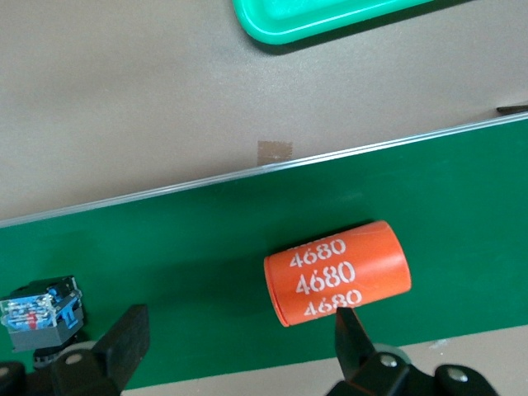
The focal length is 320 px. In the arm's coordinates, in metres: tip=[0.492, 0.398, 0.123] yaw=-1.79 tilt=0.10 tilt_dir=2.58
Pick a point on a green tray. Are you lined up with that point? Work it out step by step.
Green tray: at (272, 21)
Spot straight below the gripper: (252, 268)
Error right in the image: about 0.016 m
Error up in the image: about 0.173 m
Image right, in the arm's axes = (cos(yaw), sin(yaw)) = (cos(-1.79), sin(-1.79)) = (-0.217, -0.976)
Image up, in the arm's axes = (-sin(yaw), cos(yaw)) = (0.976, -0.217)
Move = error right * image right + error up * image up = 0.016 * (-0.217, -0.976) + 0.173 * (0.976, -0.217) = (0.165, -0.053) m
Target = tip + move = (0.492, 0.398) + (0.165, -0.053) = (0.657, 0.345) m
Length of the move = sqrt(0.165^2 + (-0.053)^2) = 0.173 m
Lined up (within 0.02 m)? 0.173 >= 0.02, so no
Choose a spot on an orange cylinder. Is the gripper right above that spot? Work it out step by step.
Orange cylinder: at (356, 267)
Spot straight below the gripper: (252, 268)
Error right in the image: about 0.064 m
Error up in the image: about 0.013 m
Image right, in the arm's axes = (cos(yaw), sin(yaw)) = (cos(-1.79), sin(-1.79)) = (-0.217, -0.976)
Image up, in the arm's axes = (-sin(yaw), cos(yaw)) = (0.976, -0.217)
Move = error right * image right + error up * image up = 0.064 * (-0.217, -0.976) + 0.013 * (0.976, -0.217) = (-0.001, -0.065) m
Target = tip + move = (0.492, 0.398) + (-0.001, -0.065) = (0.491, 0.333) m
Length of the move = sqrt((-0.001)^2 + (-0.065)^2) = 0.065 m
Lined up (within 0.02 m)? 0.065 >= 0.02, so no
